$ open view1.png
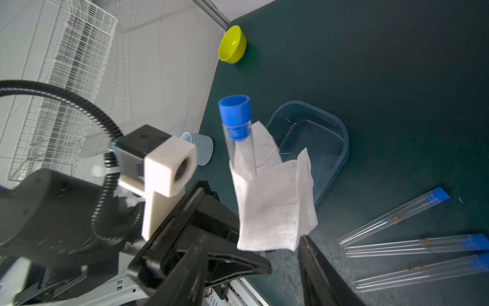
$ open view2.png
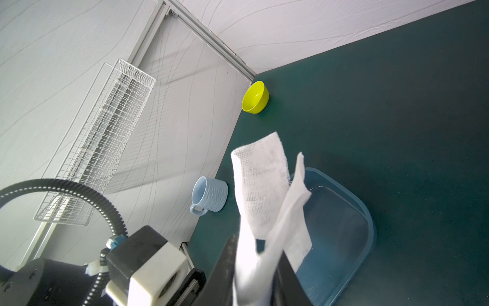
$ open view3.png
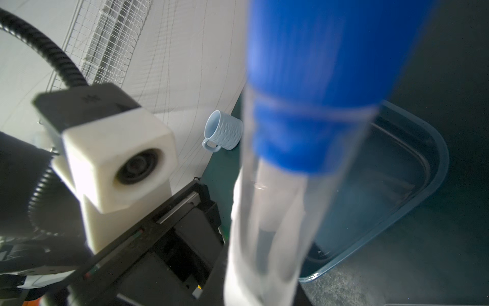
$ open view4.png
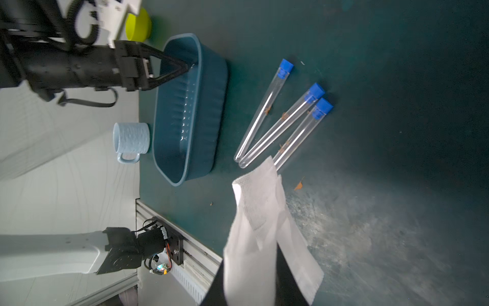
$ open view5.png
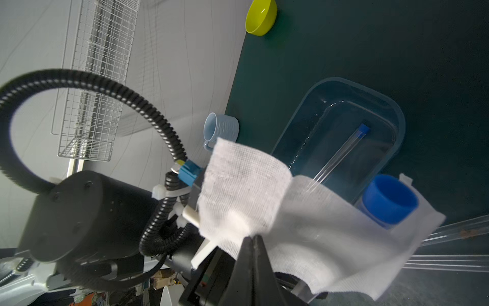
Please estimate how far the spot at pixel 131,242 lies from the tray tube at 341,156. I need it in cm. 31.7
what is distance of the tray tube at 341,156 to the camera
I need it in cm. 30.8
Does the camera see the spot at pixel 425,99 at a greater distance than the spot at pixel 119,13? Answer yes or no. No
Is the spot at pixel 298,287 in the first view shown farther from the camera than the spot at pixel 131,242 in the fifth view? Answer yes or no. Yes
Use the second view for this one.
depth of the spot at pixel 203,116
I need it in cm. 68.1
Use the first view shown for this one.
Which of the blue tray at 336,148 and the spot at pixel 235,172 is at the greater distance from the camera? blue tray at 336,148
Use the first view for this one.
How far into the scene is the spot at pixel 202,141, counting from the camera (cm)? 57.1
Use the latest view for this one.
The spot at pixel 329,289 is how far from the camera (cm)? 10.6
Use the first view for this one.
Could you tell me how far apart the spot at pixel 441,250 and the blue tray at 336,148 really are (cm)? 18.2
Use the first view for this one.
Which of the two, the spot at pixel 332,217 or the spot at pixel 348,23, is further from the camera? spot at pixel 348,23
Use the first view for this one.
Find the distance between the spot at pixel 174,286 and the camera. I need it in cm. 6.7
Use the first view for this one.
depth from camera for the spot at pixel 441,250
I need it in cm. 21.8
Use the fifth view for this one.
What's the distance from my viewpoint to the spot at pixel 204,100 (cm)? 64.7
